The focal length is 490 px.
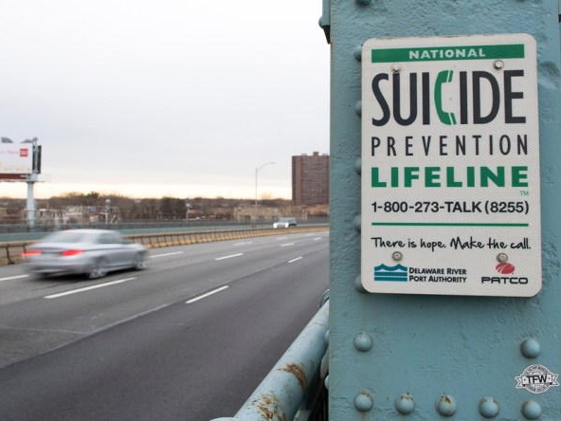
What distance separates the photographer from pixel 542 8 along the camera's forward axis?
145 cm

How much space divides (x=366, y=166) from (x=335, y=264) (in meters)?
0.31

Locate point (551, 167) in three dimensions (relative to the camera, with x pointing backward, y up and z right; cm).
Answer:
(-141, 13, 79)

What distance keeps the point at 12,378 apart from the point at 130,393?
161cm

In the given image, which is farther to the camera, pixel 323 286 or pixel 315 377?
pixel 323 286

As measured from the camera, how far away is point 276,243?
122 ft

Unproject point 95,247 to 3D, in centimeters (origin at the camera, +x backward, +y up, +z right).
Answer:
(-1601, -116, -589)

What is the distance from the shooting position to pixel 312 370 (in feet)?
5.47

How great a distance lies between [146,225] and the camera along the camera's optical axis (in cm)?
4949

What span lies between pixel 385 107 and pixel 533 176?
1.48 ft

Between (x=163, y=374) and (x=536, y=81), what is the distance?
19.7 ft

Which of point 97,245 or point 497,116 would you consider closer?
point 497,116

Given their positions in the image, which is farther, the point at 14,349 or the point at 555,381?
the point at 14,349

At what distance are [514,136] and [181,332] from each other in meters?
8.01

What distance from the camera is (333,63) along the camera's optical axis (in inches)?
60.2

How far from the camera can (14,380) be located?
19.9ft

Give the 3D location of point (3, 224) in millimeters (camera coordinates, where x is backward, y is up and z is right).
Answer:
(-38577, -1050, -21083)

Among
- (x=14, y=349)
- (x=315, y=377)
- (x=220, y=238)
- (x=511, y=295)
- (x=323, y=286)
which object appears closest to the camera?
(x=511, y=295)

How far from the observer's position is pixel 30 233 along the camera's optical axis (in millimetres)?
30774

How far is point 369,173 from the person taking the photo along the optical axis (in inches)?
55.2

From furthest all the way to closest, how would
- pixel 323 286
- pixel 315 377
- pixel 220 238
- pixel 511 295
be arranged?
pixel 220 238 > pixel 323 286 > pixel 315 377 > pixel 511 295

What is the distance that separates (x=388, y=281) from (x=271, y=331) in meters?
7.64

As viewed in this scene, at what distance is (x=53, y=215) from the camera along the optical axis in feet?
169
